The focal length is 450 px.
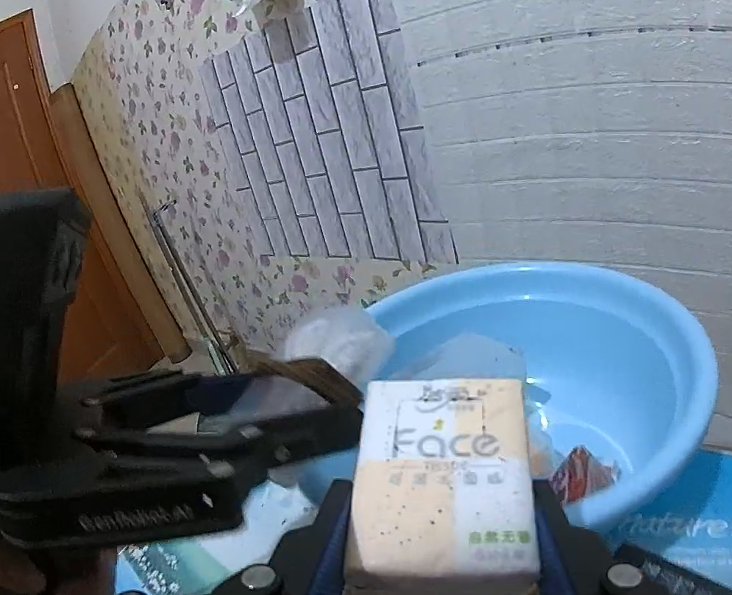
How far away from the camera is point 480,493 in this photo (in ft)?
0.325

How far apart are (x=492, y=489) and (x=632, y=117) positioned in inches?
25.54

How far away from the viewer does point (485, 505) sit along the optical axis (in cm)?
9.7

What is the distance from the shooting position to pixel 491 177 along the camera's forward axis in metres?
0.750

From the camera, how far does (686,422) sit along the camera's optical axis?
15.3 cm

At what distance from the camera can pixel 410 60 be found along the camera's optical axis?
723mm

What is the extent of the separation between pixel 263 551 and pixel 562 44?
28.33 inches

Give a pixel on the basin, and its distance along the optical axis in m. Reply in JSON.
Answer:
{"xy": [667, 347], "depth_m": 0.229}

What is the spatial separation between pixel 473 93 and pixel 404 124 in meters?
0.158

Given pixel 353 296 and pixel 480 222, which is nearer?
pixel 480 222

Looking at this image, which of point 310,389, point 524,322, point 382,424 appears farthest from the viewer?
point 524,322

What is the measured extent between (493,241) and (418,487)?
761 millimetres

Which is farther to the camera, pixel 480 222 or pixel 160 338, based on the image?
pixel 160 338

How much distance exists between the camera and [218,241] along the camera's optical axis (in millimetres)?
1432

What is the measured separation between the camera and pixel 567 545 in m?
0.076

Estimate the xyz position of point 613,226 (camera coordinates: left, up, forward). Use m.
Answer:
(-0.391, 0.128, 0.646)

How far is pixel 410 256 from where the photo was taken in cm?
96.9

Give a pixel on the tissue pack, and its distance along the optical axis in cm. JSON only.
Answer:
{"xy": [443, 472], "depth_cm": 10.5}

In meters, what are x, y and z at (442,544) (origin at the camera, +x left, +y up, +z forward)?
(-0.016, -0.056, 0.091)
